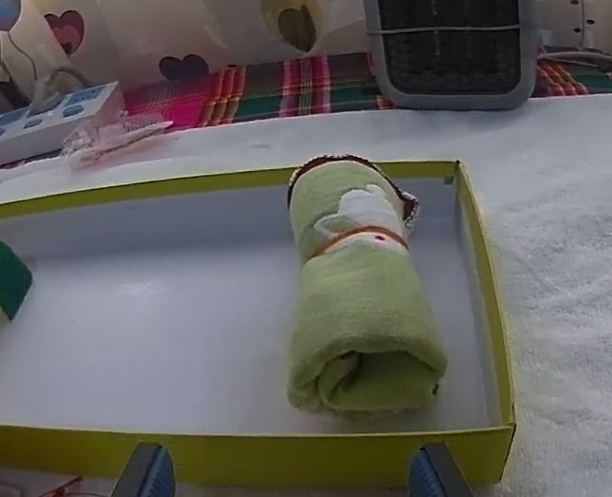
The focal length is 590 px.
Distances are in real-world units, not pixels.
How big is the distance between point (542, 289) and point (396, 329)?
0.101 meters

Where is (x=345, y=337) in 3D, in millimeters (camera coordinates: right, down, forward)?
(12, 27, 173)

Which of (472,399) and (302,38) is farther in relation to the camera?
(302,38)

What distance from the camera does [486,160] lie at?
0.325 m

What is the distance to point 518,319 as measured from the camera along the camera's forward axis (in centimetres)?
23.0

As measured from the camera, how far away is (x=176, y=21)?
501 mm

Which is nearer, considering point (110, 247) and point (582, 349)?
point (582, 349)

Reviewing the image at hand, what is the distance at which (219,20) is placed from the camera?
1.679ft

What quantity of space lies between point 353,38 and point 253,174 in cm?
29.2

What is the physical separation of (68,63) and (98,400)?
0.428 meters

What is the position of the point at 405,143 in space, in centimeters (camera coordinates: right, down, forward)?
(6.2, -6.7, 36.2)

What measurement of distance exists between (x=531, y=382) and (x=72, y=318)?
0.206 m

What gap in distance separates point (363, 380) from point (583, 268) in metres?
0.130

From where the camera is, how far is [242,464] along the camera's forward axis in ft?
0.563

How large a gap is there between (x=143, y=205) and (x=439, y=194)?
148mm

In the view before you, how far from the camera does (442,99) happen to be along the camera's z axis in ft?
1.289

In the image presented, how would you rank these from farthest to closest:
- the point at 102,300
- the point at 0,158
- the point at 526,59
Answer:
the point at 0,158 > the point at 526,59 > the point at 102,300

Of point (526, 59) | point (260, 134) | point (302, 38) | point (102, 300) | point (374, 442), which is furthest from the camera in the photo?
point (302, 38)

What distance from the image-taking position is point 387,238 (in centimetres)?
20.8

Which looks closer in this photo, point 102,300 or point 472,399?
point 472,399

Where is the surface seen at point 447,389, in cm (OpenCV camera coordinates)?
(5.1, 5.0, 20.2)

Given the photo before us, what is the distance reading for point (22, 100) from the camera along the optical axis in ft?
1.756

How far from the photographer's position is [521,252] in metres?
0.256
